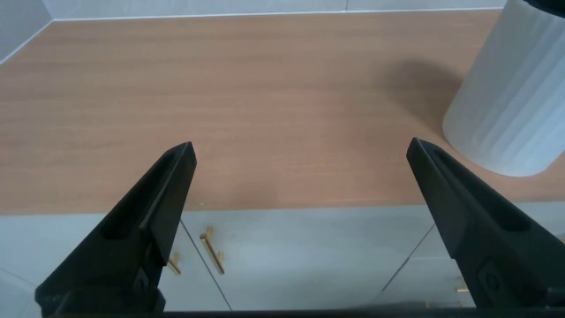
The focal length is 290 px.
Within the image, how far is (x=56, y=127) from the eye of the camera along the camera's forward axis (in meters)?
0.452

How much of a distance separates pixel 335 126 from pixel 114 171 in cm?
32.4

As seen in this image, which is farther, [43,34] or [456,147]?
[43,34]

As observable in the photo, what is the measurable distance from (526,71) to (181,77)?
1.664 feet

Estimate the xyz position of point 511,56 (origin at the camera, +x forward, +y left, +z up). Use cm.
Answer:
(30.5, -24.5, 11.4)

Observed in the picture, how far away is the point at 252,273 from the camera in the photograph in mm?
617

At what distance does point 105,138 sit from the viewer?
0.436 m

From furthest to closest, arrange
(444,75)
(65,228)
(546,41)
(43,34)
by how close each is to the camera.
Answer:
(43,34) → (444,75) → (65,228) → (546,41)

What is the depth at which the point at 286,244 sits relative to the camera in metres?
0.481

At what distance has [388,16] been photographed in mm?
686

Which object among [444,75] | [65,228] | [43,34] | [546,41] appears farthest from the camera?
[43,34]

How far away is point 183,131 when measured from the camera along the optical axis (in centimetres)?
44.0

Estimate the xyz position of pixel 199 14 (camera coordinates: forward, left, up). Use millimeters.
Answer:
(716, 209, 371)

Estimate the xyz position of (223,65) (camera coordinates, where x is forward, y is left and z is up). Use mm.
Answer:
(554, 115, 187)

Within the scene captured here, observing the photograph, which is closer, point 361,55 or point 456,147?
point 456,147

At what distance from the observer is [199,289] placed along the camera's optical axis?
2.406 feet

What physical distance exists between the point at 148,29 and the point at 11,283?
25.51 inches

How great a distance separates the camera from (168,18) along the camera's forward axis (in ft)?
2.277

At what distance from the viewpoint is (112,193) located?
0.372m

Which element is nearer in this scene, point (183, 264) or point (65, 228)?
point (65, 228)

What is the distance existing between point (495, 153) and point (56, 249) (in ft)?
2.226

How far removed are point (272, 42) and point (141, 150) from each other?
35.4 centimetres

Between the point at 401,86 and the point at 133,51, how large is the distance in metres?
0.538
